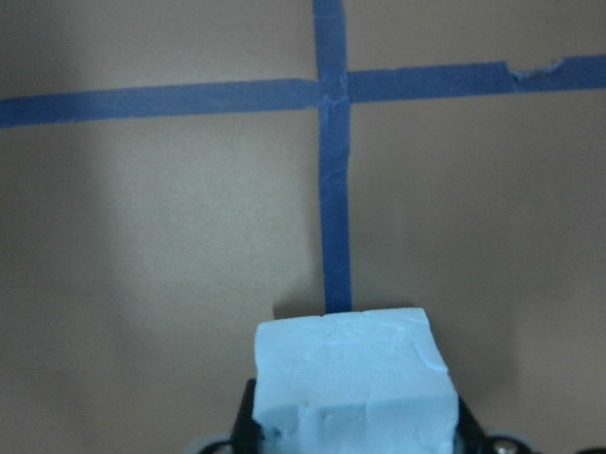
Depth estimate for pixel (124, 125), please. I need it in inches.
roughly 6.7 inches

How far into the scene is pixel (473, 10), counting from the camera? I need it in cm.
roughly 14.3 centimetres

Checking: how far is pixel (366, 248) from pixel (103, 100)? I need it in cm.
roughly 10.6 centimetres

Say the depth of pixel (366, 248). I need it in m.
roughly 0.171 metres

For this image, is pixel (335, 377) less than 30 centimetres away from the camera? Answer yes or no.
yes

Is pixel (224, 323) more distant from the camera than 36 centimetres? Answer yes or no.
no

